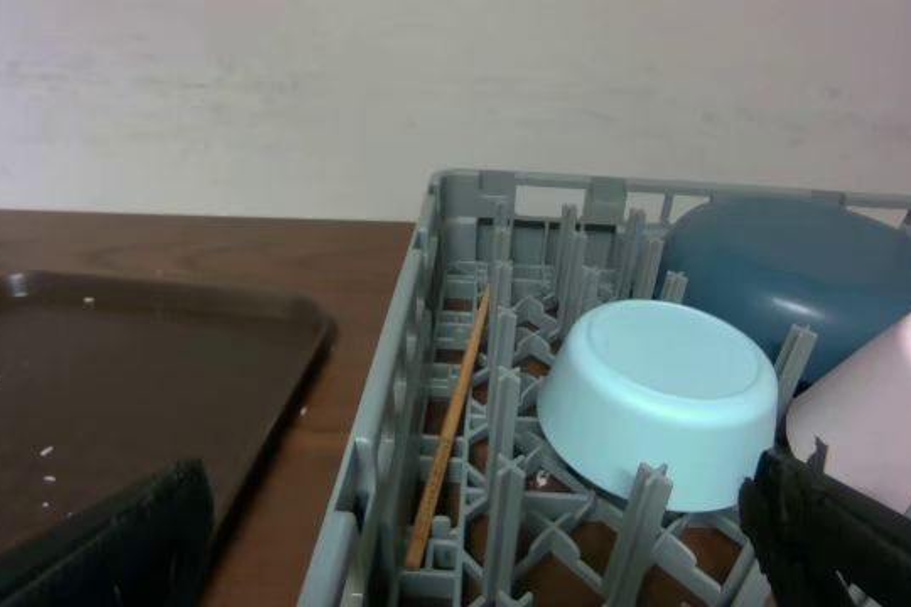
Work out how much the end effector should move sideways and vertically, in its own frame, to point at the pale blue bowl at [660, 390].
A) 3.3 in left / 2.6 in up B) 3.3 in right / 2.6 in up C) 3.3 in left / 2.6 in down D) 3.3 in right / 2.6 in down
D)
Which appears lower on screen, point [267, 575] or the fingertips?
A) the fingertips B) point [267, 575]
B)
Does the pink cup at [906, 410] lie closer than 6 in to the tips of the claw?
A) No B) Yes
A)
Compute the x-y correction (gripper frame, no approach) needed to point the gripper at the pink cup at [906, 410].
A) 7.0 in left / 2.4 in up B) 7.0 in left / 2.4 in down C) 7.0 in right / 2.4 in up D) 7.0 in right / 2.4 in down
D)
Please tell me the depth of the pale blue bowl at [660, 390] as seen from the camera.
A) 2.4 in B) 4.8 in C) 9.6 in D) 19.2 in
C)
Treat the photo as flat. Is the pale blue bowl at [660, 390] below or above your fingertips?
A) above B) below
A)
